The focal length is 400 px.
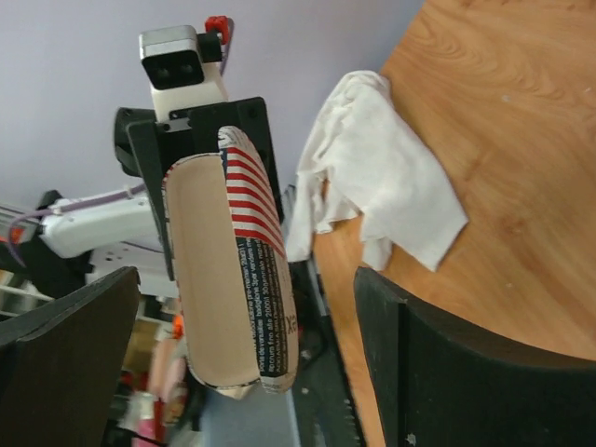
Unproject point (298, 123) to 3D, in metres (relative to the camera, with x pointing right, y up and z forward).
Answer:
(0.000, 0.199, 0.798)

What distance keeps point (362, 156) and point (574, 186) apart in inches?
11.55

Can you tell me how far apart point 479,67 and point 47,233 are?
54.8cm

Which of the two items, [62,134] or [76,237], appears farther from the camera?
[62,134]

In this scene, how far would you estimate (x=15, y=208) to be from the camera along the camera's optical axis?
82.4cm

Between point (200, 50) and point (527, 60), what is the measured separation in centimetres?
34.5

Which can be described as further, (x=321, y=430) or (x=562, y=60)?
(x=321, y=430)

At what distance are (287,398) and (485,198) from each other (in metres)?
0.421

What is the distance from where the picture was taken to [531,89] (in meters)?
0.422

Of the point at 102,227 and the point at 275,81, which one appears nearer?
the point at 102,227

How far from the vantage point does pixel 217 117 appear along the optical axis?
0.997 ft

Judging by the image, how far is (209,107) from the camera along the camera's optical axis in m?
0.303

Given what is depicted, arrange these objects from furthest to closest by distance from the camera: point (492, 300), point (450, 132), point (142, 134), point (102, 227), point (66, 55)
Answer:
1. point (66, 55)
2. point (450, 132)
3. point (102, 227)
4. point (492, 300)
5. point (142, 134)

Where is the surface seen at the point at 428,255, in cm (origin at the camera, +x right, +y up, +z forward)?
(14.5, -3.6, 46.1)

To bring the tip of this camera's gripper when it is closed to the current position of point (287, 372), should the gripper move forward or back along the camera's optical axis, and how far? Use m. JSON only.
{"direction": "forward", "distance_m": 0.066}

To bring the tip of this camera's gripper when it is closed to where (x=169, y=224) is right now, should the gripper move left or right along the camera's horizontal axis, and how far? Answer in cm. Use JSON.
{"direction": "left", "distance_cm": 6.8}

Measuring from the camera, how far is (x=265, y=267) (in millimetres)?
216

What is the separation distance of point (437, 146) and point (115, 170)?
0.627 metres

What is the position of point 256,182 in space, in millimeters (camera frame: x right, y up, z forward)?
(-24, 24, 228)

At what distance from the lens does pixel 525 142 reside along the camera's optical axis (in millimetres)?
409

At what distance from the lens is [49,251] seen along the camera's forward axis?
0.458 metres

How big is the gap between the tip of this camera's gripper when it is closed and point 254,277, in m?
0.067

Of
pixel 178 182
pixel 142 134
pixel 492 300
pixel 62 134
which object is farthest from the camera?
pixel 62 134

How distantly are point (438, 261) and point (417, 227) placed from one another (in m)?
0.049

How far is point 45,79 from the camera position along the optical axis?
0.666 meters

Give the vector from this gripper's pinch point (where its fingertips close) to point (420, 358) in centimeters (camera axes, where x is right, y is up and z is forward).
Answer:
(4.6, -1.1, -5.7)

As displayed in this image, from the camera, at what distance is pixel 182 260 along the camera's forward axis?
26.4 cm
